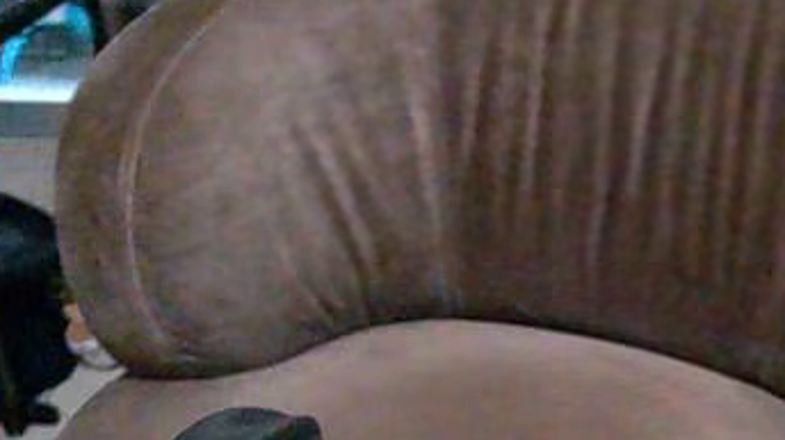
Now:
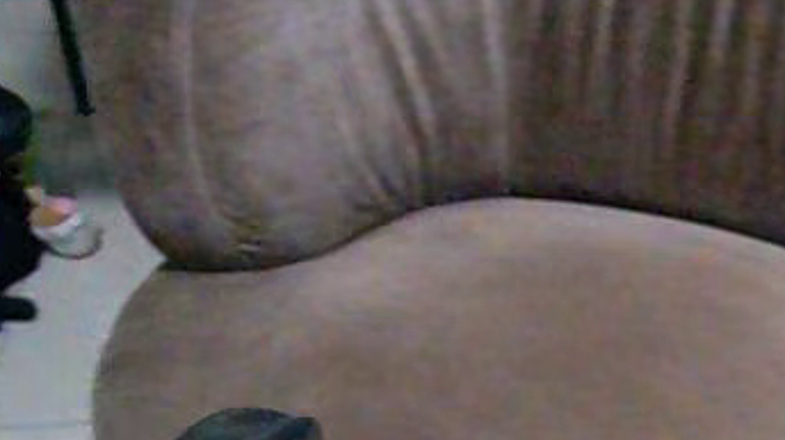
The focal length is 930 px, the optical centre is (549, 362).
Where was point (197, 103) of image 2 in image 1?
[138, 231]
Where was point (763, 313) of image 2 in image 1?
[660, 431]
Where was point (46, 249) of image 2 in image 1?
[80, 361]
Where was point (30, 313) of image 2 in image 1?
[53, 418]
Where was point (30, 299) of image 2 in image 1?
[55, 406]
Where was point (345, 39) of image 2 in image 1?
[282, 177]
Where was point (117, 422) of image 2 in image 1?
out of view
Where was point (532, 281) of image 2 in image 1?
[442, 395]
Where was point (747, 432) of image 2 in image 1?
out of view
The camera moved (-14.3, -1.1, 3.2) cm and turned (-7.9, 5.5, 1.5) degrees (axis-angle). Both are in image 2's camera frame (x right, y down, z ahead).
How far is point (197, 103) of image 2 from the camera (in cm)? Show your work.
Match in image 1: (138, 231)
Lens distortion: small
With the camera's turn undone = (138, 231) rotated by (7.9, -5.5, -1.5) degrees = (6, 100)
Parallax in x = 6 - 197 = -191 px
Pixels from centre = 6 - 549 = -543 px
Depth = (focal length * move right - pixels from centre * move ahead) / parallax = (930 * (-14.3) - (-543) * 3.2) / (-191) = (-13299 - (-1737.6)) / (-191) = -11561.4 / (-191) = 60.5 cm
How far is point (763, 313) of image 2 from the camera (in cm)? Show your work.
Match in image 1: (660, 431)
Lens distortion: small
With the camera's turn undone = (660, 431) rotated by (7.9, -5.5, -1.5) degrees = (570, 301)
Parallax in x = 570 - 763 = -193 px
Pixels from centre = 570 - 549 = 21 px
Depth = (focal length * move right - pixels from centre * move ahead) / parallax = (930 * (-14.3) - 21 * 3.2) / (-193) = (-13299 - 67.2) / (-193) = -13366.2 / (-193) = 69.3 cm
